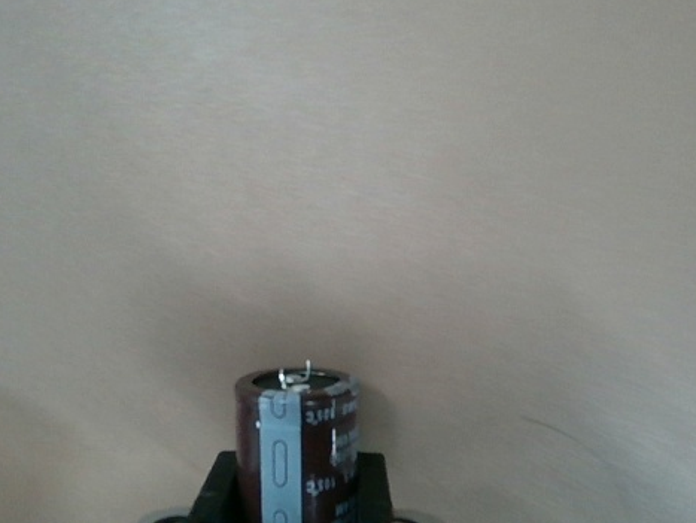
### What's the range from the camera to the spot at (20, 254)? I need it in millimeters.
171 millimeters

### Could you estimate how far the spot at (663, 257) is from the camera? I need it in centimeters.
16.4 centimeters

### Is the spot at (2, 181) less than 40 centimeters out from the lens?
Yes

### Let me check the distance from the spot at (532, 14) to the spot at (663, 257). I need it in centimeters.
7.7 centimeters

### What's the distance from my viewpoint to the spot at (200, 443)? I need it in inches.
6.7 inches

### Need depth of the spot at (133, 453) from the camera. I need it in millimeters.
171 millimeters

